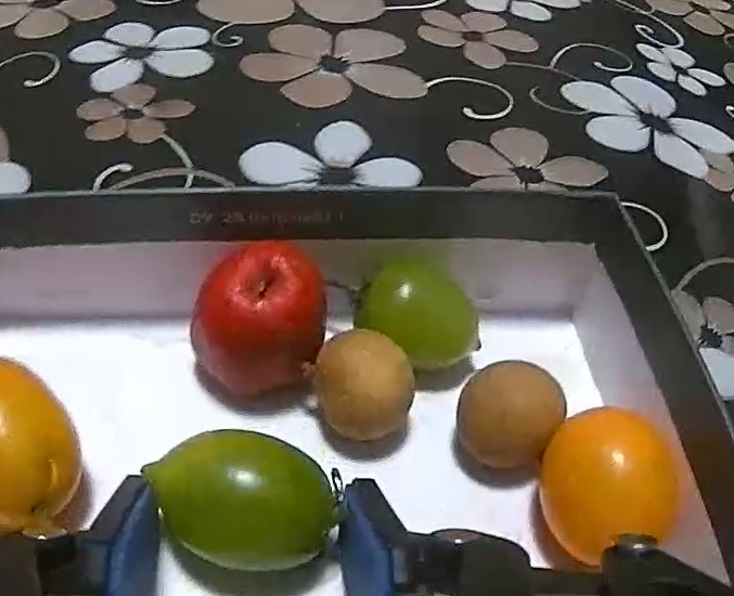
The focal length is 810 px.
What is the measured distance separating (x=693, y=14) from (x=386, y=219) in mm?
318

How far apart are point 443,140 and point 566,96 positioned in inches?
2.74

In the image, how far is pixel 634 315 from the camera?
198 mm

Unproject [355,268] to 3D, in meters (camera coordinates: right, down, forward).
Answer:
(-0.003, -0.008, 0.207)

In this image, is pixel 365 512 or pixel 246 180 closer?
pixel 365 512

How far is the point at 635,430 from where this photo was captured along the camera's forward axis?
0.169 metres

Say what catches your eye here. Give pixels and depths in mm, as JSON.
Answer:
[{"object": "tabletop", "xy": [145, 63], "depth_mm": 309}]

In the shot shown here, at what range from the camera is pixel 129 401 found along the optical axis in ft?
0.630

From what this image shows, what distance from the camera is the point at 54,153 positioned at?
26.3cm

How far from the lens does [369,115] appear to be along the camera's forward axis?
11.74 inches

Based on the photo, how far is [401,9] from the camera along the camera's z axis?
36.4 cm

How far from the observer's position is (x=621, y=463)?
6.44 inches

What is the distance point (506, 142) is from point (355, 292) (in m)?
0.119

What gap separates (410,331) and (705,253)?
0.129 m

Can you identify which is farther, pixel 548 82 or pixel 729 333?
pixel 548 82

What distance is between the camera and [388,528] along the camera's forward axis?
0.118 m

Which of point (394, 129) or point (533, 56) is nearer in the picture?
point (394, 129)

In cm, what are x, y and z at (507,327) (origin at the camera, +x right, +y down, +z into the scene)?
(4.0, 0.8, 22.5)
